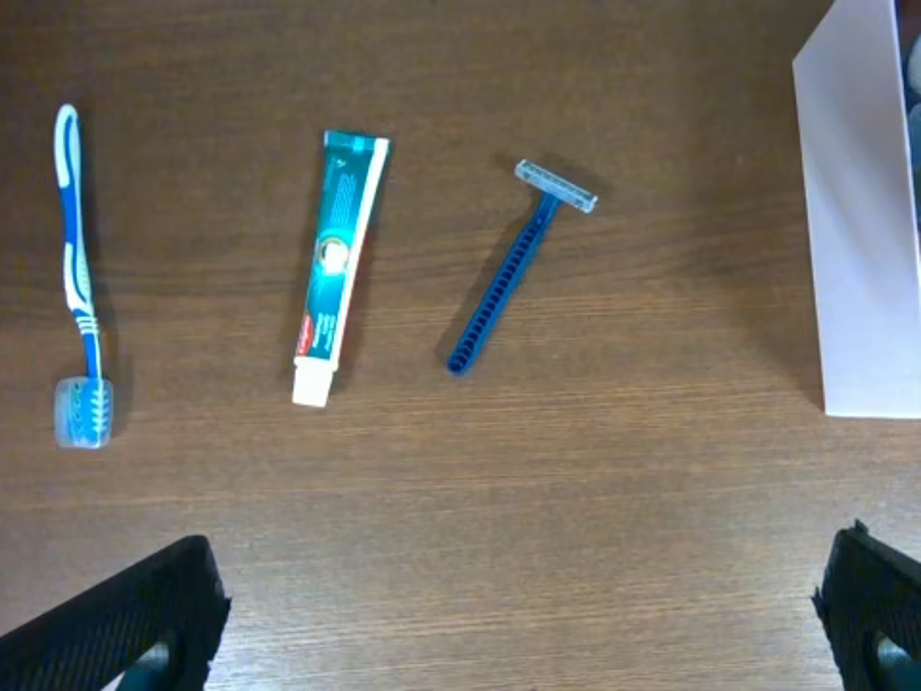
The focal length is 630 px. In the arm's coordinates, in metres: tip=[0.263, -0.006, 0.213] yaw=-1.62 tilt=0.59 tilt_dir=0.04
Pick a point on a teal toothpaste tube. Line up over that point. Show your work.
Teal toothpaste tube: pixel (338, 260)
Spot straight below the gripper: (549, 469)
Error right in the image ≈ -0.106 m
Error up in the image ≈ 0.104 m
Image right, in the arm's axes = (cos(yaw), sin(yaw)) = (cos(-1.62), sin(-1.62)) = (-0.049, -0.999)
Image up, in the arm's axes = (-sin(yaw), cos(yaw)) = (0.999, -0.049)
Move = error right × image right + error up × image up = -0.106 × (-0.049, -0.999) + 0.104 × (0.999, -0.049) = (0.109, 0.101) m
Target = tip + move = (0.263, -0.006) + (0.109, 0.101) = (0.372, 0.095) m
Length of the move = √(0.109² + 0.101²) = 0.149 m
Lined up to begin with (within 0.02 m)? 0.149 ≥ 0.02, so no
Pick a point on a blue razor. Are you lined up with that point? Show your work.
Blue razor: pixel (511, 269)
Spot straight below the gripper: (549, 469)
Error right in the image ≈ -0.020 m
Error up in the image ≈ 0.101 m
Image right, in the arm's axes = (cos(yaw), sin(yaw)) = (cos(-1.62), sin(-1.62)) = (-0.049, -0.999)
Image up, in the arm's axes = (-sin(yaw), cos(yaw)) = (0.999, -0.049)
Move = error right × image right + error up × image up = -0.020 × (-0.049, -0.999) + 0.101 × (0.999, -0.049) = (0.102, 0.015) m
Target = tip + move = (0.263, -0.006) + (0.102, 0.015) = (0.365, 0.009) m
Length of the move = √(0.102² + 0.015²) = 0.103 m
Lined up (within 0.02 m)? 0.103 ≥ 0.02, so no
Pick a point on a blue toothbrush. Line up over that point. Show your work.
Blue toothbrush: pixel (79, 269)
Spot straight below the gripper: (549, 469)
Error right in the image ≈ -0.250 m
Error up in the image ≈ 0.102 m
Image right, in the arm's axes = (cos(yaw), sin(yaw)) = (cos(-1.62), sin(-1.62)) = (-0.049, -0.999)
Image up, in the arm's axes = (-sin(yaw), cos(yaw)) = (0.999, -0.049)
Move = error right × image right + error up × image up = -0.250 × (-0.049, -0.999) + 0.102 × (0.999, -0.049) = (0.114, 0.245) m
Target = tip + move = (0.263, -0.006) + (0.114, 0.245) = (0.377, 0.239) m
Length of the move = √(0.114² + 0.245²) = 0.270 m
Lined up to begin with (within 0.02 m)? 0.270 ≥ 0.02, so no
